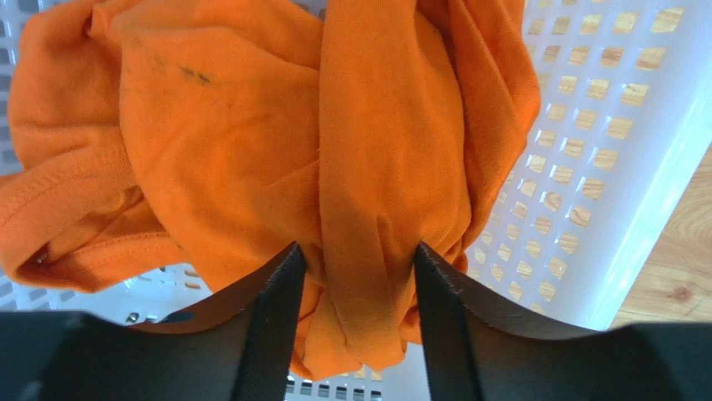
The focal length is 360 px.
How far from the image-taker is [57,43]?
144 millimetres

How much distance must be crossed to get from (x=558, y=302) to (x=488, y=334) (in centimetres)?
8.1

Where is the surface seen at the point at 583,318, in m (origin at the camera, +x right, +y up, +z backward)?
(0.075, -0.039, -0.120)

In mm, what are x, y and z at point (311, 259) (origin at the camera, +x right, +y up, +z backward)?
(-20, -22, -144)

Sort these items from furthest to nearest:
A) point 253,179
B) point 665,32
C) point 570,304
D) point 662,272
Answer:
point 662,272, point 253,179, point 570,304, point 665,32

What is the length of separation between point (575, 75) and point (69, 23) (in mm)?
198

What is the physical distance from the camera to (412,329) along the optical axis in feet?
0.53

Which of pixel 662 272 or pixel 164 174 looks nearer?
pixel 164 174

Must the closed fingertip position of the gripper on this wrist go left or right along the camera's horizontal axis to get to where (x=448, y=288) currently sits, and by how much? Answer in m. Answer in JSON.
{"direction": "right", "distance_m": 0.024}

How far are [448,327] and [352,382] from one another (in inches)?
6.18

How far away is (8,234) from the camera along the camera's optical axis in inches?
5.37

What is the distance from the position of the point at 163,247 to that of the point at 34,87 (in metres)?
0.08

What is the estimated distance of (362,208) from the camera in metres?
0.13

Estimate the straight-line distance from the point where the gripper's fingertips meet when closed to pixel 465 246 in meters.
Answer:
0.06

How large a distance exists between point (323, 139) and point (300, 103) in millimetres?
22

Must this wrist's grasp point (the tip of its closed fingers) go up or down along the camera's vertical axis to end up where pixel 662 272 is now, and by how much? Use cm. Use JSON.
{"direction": "down", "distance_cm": 2.8}

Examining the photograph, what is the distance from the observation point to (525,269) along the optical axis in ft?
0.47

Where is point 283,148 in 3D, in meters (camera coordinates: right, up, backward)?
(-0.031, 0.022, -0.145)

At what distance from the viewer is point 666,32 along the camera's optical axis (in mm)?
99

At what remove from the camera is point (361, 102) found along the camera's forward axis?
129mm

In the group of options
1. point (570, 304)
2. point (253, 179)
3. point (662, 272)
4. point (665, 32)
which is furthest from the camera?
point (662, 272)

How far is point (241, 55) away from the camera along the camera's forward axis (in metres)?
0.14

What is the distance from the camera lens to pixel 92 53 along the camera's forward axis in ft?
0.51

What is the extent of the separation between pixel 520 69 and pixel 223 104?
114 millimetres

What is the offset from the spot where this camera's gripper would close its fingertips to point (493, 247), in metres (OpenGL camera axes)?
(0.060, 0.000, -0.013)

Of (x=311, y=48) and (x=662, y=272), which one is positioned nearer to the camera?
(x=311, y=48)
